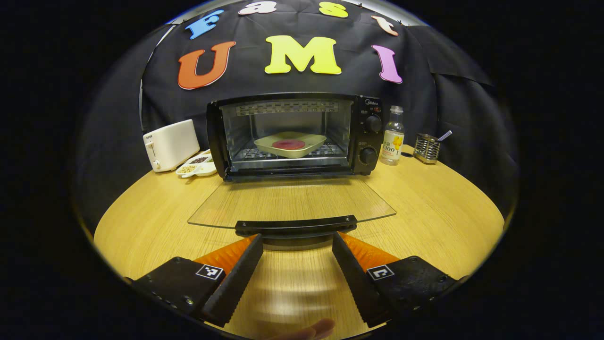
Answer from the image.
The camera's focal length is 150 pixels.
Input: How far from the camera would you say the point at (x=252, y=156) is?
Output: approx. 33.4 centimeters
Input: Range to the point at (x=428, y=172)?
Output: approx. 33.3 centimeters
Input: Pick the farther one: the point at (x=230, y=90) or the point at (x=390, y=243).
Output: the point at (x=230, y=90)
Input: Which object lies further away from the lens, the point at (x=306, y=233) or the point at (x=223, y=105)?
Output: the point at (x=223, y=105)
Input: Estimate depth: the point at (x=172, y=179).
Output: approx. 33.1 centimeters
